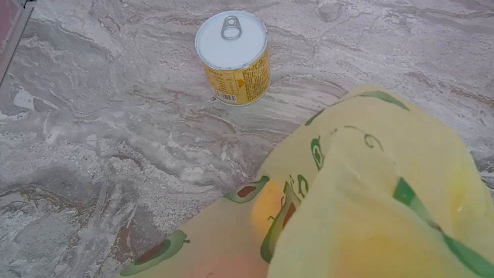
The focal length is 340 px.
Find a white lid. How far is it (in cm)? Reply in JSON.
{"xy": [231, 43], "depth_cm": 34.5}
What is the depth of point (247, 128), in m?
0.370
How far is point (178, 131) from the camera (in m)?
0.373
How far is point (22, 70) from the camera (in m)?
0.423
